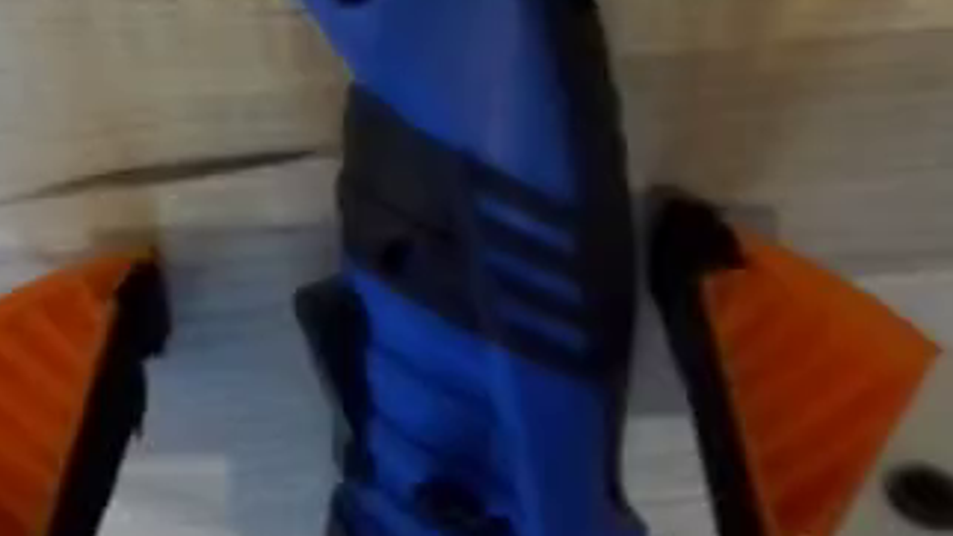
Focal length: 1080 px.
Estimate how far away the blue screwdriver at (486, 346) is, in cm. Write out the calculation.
Physical size ≈ 5.9 cm
Edges: (313, 354), (633, 341)
Size in the image = √((633 − 313)² + (354 − 341)²) = 320 px
Distance = focal length × physical size ÷ size in the image = 1080 × 5.9 ÷ 320 = 19.9 cm
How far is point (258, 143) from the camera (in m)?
0.209
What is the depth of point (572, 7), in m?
0.186
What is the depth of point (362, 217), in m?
0.193
